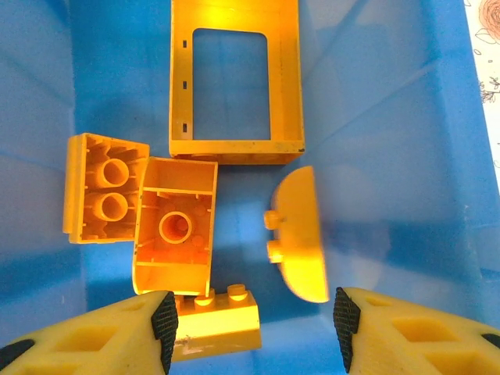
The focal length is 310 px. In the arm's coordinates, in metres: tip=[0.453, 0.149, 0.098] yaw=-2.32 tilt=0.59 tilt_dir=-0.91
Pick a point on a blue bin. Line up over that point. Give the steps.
Blue bin: pixel (398, 154)
Spot straight below the gripper: (239, 271)
Gap right in the image ~ 0.046 m
Gap up in the image ~ 0.045 m
Image right, in the arm's axes = (cos(yaw), sin(yaw)) = (cos(-2.32), sin(-2.32)) = (-0.681, -0.732)
Image up, in the arm's axes = (-sin(yaw), cos(yaw)) = (0.732, -0.681)
Move = gap right * image right + gap up * image up = 0.046 * (-0.681, -0.732) + 0.045 * (0.732, -0.681) = (0.002, -0.064) m
Goal = tip + move = (0.453, 0.149) + (0.002, -0.064) = (0.455, 0.085) m
Length of the move = sqrt(0.002**2 + (-0.064)**2) = 0.064 m
Already lined up (within 0.02 m)? 0.064 >= 0.02, so no
